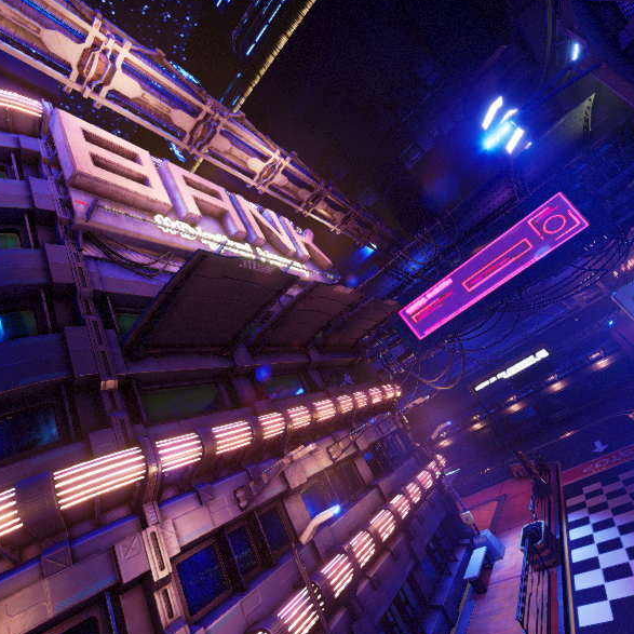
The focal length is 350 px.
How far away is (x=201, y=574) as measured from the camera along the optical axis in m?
8.63

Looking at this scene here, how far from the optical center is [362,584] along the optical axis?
11.2 metres

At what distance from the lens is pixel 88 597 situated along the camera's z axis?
646 centimetres

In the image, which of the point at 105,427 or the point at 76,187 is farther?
the point at 76,187

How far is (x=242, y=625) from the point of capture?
7928mm

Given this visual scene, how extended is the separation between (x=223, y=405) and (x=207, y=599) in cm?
556

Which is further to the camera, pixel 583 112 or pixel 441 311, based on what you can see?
pixel 441 311

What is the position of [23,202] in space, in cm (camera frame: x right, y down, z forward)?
(-916, -356, 1073)

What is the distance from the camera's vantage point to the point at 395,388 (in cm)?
2096

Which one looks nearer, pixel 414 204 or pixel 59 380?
pixel 59 380

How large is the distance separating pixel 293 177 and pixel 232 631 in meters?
23.7

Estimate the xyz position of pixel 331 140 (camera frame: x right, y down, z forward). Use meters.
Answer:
(3.03, -38.71, 76.54)

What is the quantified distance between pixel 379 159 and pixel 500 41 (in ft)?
96.6

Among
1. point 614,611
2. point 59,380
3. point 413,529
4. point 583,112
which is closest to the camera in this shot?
point 59,380

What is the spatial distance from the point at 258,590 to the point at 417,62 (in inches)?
3592

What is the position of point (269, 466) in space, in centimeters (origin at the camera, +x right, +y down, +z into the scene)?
(-158, 492, 1133)

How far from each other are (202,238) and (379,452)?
13.1 m

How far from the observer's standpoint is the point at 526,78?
2375 cm

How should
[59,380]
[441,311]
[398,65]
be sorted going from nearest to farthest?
1. [59,380]
2. [441,311]
3. [398,65]

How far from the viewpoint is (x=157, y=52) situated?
15.5 m

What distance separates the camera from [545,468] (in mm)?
23096

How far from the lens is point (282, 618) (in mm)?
7911

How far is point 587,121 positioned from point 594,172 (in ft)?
13.1
